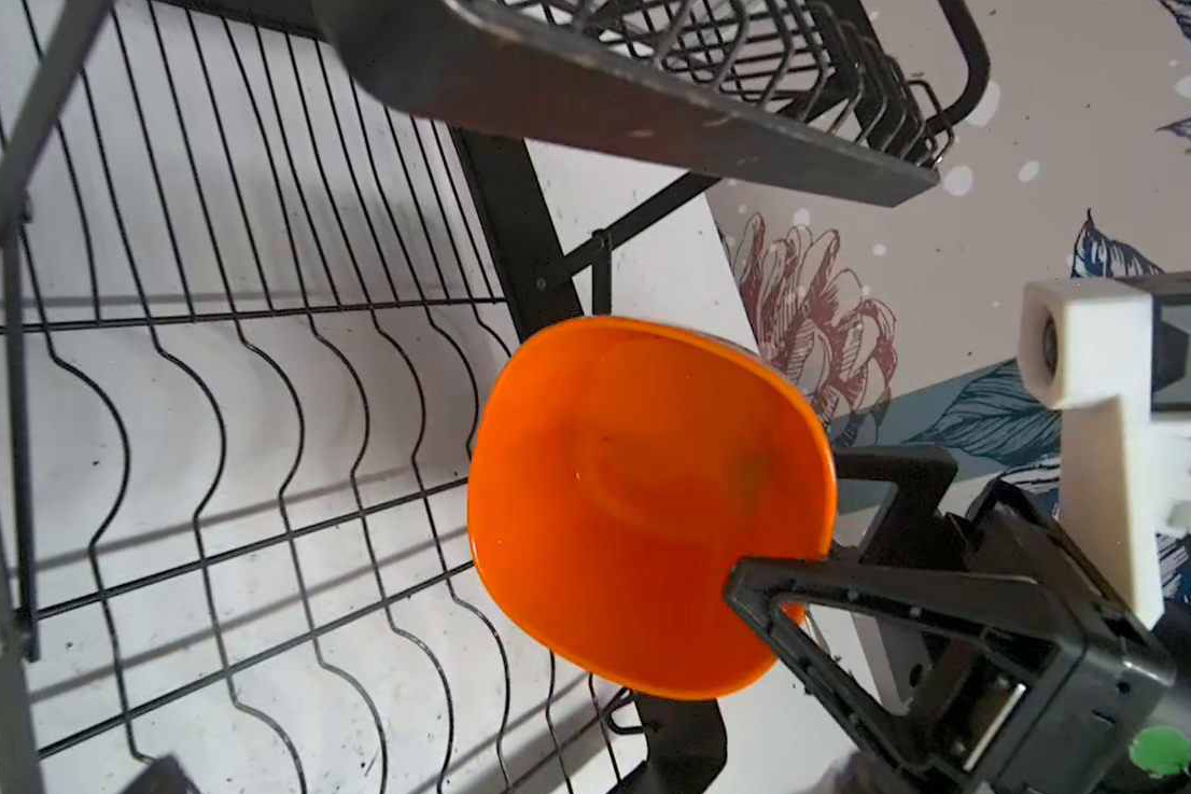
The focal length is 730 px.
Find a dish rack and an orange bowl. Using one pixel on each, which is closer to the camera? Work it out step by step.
Dish rack: pixel (236, 263), depth ≈ 31.9 cm
Orange bowl: pixel (653, 470), depth ≈ 27.4 cm
Comparison: 27.4 < 31.9
Answer: orange bowl
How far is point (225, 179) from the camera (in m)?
0.328
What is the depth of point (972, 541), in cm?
24.2
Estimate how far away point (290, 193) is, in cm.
35.1
